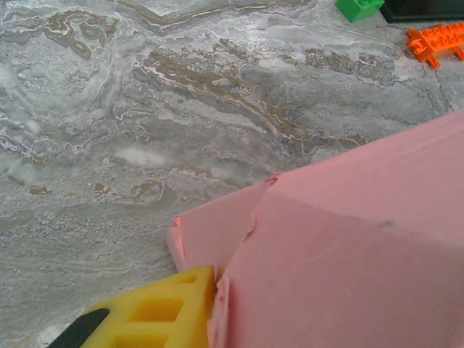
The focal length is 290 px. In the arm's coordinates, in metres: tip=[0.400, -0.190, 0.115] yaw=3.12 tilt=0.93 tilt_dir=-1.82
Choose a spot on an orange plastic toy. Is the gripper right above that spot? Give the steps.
Orange plastic toy: at (431, 43)
Going straight down, the gripper lands at: (195, 295)
Gap right in the picture ≈ 0.256 m
Gap up in the picture ≈ 0.274 m
Picture right, in the arm's axes = (cos(yaw), sin(yaw)) = (cos(3.12), sin(3.12)) = (-1.000, 0.022)
Picture up, in the arm's axes = (-sin(yaw), cos(yaw)) = (-0.022, -1.000)
Move = gap right · picture right + gap up · picture up = 0.256 · (-1.000, 0.022) + 0.274 · (-0.022, -1.000) = (-0.262, -0.268) m
Goal = tip + move = (0.400, -0.190) + (-0.262, -0.268) = (0.138, -0.458) m
Length of the move = √((-0.262)² + (-0.268)²) = 0.375 m
Lined up (within 0.02 m)? 0.375 ≥ 0.02, so no
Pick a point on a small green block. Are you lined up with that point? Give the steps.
Small green block: at (357, 10)
Going straight down, the gripper lands at: (195, 295)
Gap right in the picture ≈ 0.162 m
Gap up in the picture ≈ 0.301 m
Picture right, in the arm's axes = (cos(yaw), sin(yaw)) = (cos(3.12), sin(3.12)) = (-1.000, 0.022)
Picture up, in the arm's axes = (-sin(yaw), cos(yaw)) = (-0.022, -1.000)
Move = gap right · picture right + gap up · picture up = 0.162 · (-1.000, 0.022) + 0.301 · (-0.022, -1.000) = (-0.169, -0.297) m
Goal = tip + move = (0.400, -0.190) + (-0.169, -0.297) = (0.231, -0.487) m
Length of the move = √((-0.169)² + (-0.297)²) = 0.342 m
Lined up (within 0.02 m)? 0.342 ≥ 0.02, so no
